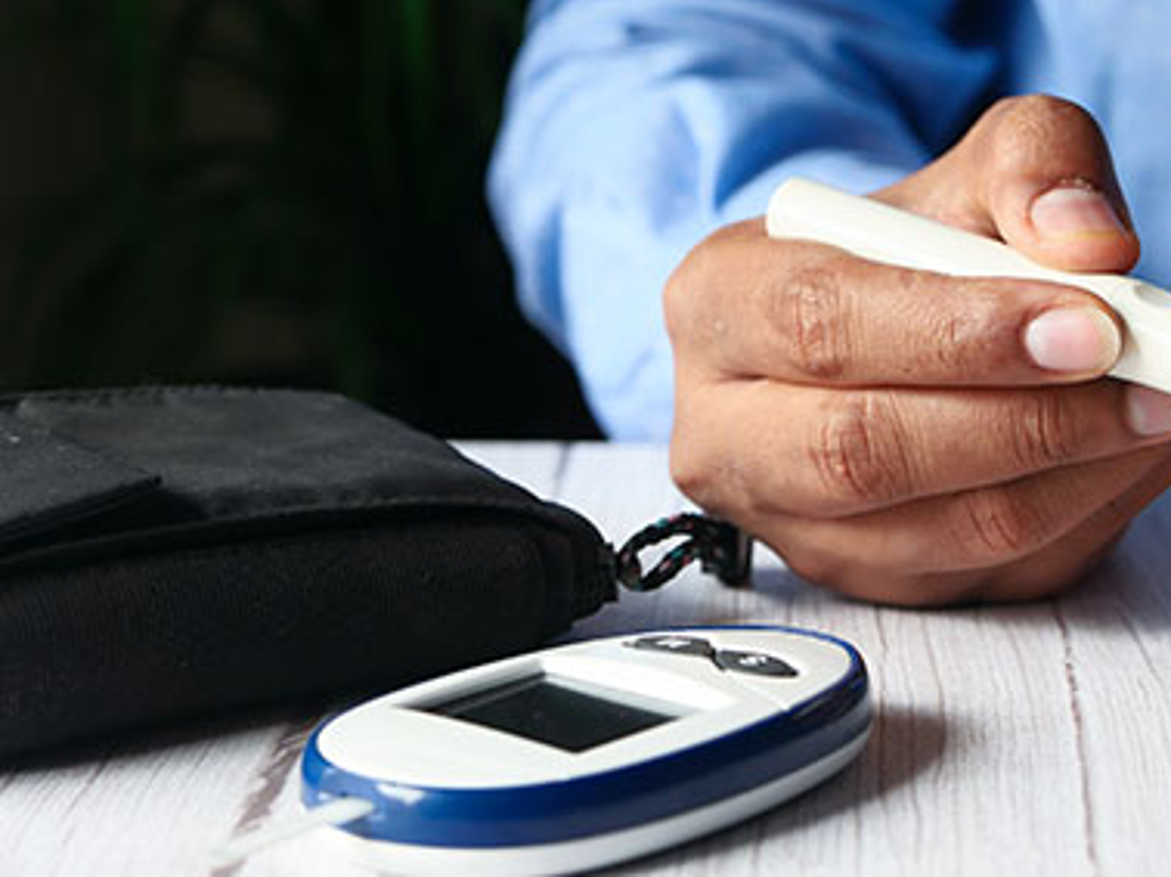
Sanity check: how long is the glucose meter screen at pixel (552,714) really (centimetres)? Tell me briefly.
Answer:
Maybe 3.6 centimeters.
